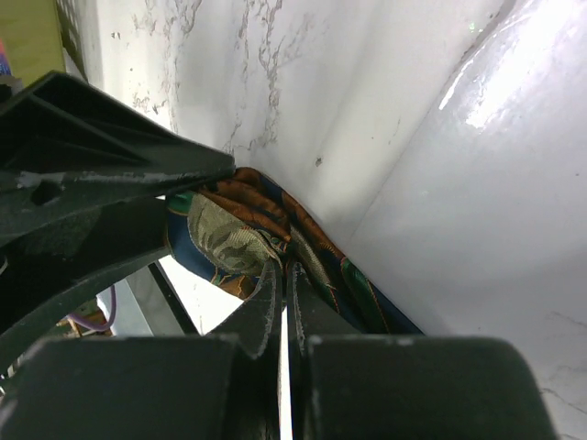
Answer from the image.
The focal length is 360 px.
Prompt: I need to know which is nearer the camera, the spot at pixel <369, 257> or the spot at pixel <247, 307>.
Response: the spot at pixel <247, 307>

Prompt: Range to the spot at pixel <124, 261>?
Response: 15.2 centimeters

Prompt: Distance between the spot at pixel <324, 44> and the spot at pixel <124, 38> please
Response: 20.7 centimeters

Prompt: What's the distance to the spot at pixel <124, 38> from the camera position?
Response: 25.7 centimeters

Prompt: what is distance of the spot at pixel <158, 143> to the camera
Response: 15.6 centimeters

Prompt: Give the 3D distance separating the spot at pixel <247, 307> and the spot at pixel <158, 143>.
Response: 9.5 centimeters

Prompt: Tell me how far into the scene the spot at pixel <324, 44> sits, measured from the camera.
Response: 11.6 centimeters

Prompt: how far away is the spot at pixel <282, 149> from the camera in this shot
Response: 15.0 centimeters

